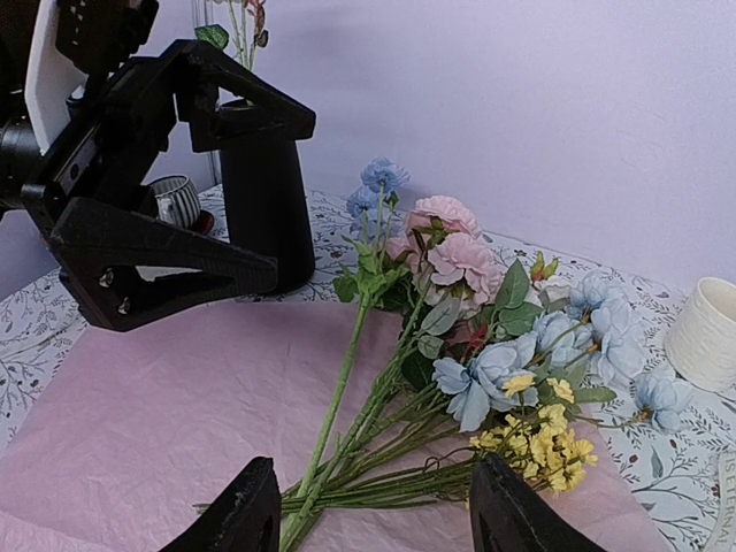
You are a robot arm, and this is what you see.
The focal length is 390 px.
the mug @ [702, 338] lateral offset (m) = right 0.324
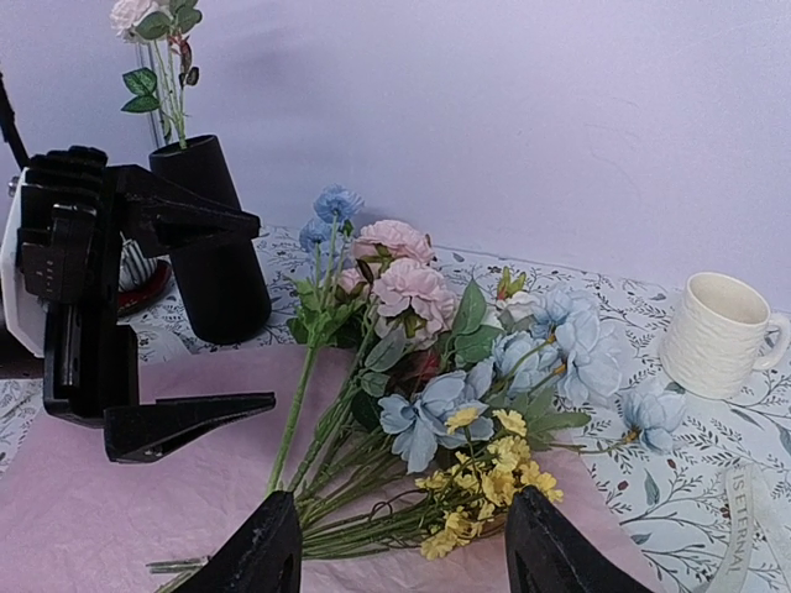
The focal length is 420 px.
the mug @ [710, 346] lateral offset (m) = right 0.267
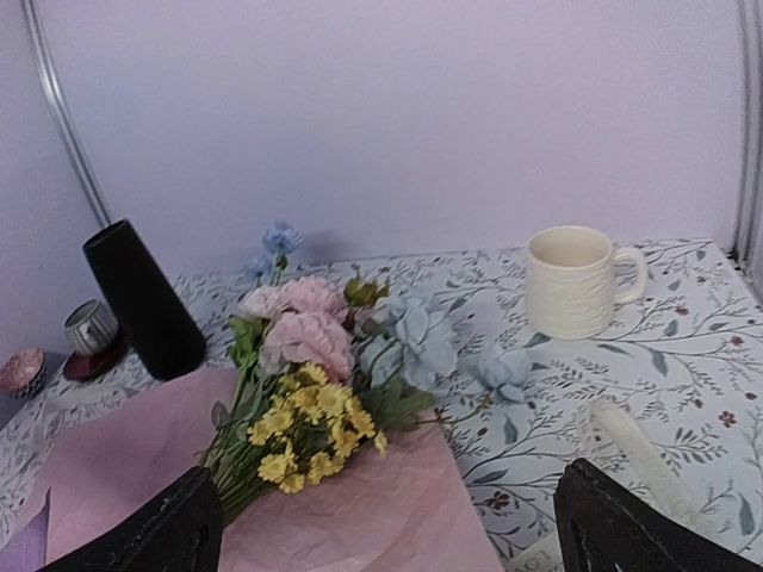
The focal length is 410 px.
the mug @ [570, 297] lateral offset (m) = right 0.175
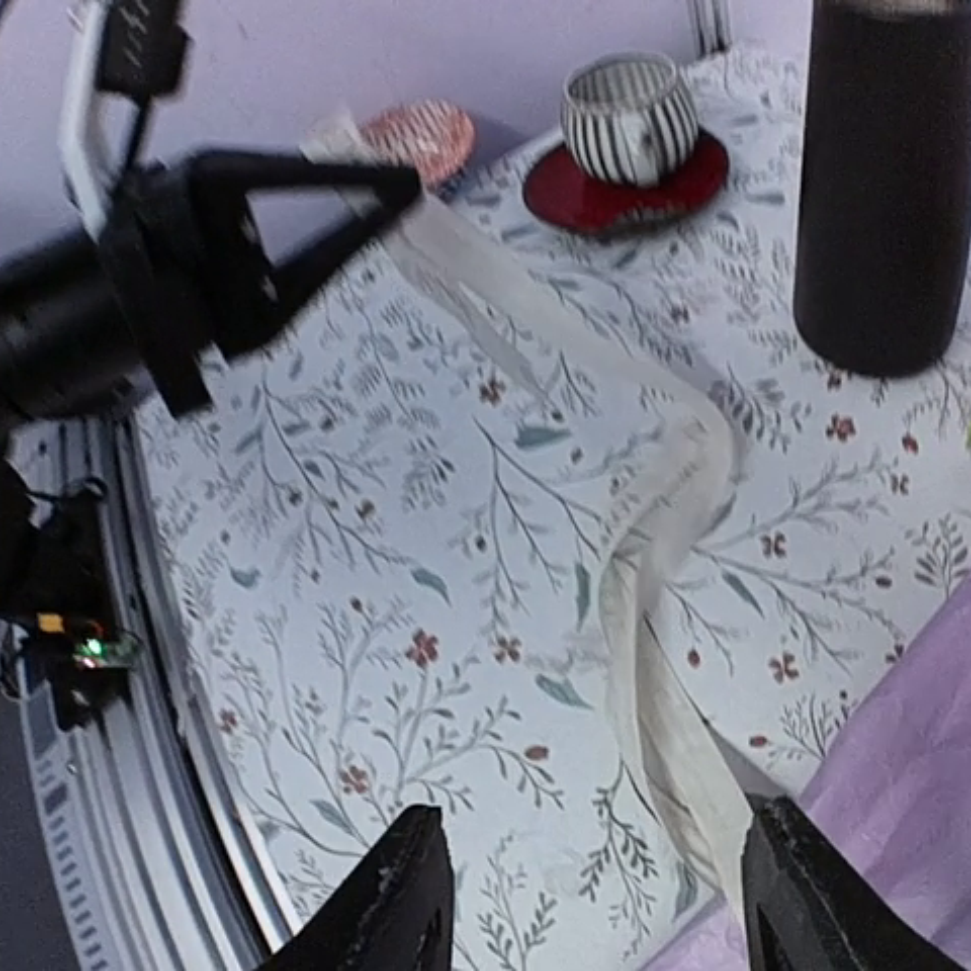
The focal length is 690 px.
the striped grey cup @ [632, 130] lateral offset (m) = right 0.029
